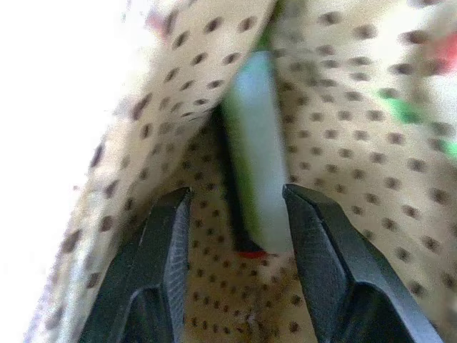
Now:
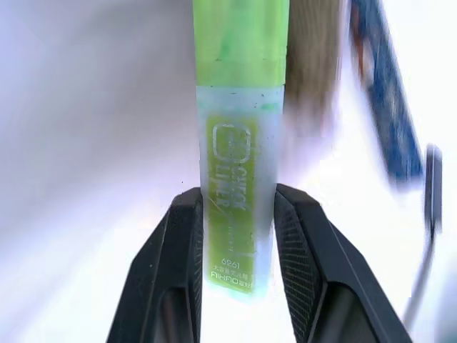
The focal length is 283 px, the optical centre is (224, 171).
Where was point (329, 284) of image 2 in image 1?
on the gripper
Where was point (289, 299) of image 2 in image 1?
on the gripper
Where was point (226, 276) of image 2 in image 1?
out of view
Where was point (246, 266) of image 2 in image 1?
out of view
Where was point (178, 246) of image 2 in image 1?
on the gripper
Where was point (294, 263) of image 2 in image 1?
on the gripper
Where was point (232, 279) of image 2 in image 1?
out of view
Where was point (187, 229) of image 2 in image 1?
on the gripper
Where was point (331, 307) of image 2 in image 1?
on the gripper
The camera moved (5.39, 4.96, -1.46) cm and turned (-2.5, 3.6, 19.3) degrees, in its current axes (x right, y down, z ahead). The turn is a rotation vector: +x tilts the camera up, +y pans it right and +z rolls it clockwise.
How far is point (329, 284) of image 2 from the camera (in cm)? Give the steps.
Match in image 1: it moves with the camera, so can't triangulate
Depth ≈ 5.7 cm
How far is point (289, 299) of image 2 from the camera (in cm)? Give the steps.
Match in image 1: it moves with the camera, so can't triangulate
Depth ≈ 7.9 cm
